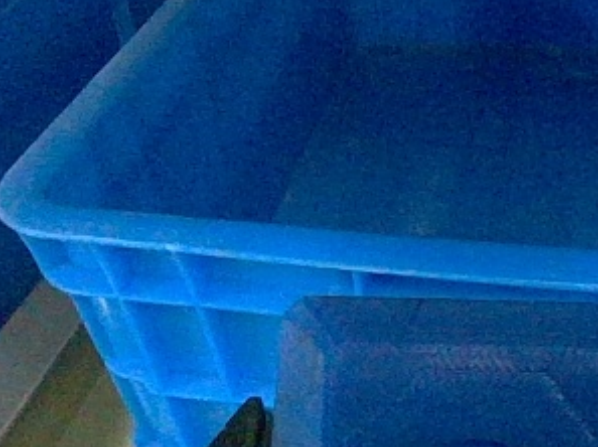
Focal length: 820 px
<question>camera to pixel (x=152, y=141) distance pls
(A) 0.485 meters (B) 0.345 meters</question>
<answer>(B)</answer>
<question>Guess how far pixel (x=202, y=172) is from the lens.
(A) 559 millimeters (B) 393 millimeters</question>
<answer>(B)</answer>
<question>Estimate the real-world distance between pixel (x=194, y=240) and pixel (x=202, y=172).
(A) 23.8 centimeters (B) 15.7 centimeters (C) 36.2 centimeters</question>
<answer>(B)</answer>
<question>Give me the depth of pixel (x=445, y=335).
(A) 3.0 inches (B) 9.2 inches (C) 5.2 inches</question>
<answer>(A)</answer>
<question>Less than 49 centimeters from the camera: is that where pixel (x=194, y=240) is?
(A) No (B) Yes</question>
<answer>(B)</answer>
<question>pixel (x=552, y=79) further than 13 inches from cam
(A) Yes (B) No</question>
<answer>(A)</answer>
